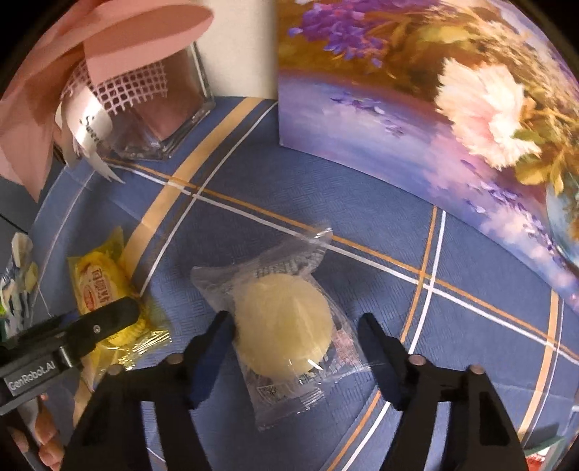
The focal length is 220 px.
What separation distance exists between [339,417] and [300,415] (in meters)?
0.025

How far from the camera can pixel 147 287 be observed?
14.9 cm

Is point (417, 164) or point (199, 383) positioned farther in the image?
point (417, 164)

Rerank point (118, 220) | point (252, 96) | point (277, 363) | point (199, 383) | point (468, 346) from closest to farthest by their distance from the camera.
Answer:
point (199, 383) < point (277, 363) < point (468, 346) < point (118, 220) < point (252, 96)

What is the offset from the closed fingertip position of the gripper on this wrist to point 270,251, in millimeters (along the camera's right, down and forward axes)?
(-17, -39, 24)

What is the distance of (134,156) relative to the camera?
0.650 ft

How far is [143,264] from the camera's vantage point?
15.7cm

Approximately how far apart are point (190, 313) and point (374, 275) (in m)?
0.130

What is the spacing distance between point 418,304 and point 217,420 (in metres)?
0.159

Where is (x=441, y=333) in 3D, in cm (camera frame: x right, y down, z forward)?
(10.4, 5.5, 12.4)

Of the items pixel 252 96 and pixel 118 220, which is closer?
pixel 118 220

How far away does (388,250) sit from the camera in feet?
0.484

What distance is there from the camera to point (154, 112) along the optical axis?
0.157m

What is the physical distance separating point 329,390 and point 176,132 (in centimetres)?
28.4

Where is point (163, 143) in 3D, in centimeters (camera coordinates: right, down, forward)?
(-14.5, -12.4, 19.4)

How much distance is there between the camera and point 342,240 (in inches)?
5.99

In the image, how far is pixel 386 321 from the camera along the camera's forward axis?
0.131 m

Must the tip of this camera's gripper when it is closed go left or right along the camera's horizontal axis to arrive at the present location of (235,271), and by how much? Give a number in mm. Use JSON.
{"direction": "left", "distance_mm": 40}

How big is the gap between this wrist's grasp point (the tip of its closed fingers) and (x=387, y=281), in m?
0.066

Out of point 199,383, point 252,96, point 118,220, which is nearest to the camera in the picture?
point 199,383

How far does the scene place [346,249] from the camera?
15.0 cm

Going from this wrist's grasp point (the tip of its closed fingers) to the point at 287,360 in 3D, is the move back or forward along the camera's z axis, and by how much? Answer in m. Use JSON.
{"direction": "back", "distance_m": 0.044}

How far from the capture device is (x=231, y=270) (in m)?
0.150

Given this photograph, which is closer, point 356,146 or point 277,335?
point 277,335

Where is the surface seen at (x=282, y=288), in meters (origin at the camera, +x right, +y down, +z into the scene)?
(-0.005, 0.014, 0.092)

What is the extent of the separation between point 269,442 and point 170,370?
0.097m

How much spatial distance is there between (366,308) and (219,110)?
0.269m
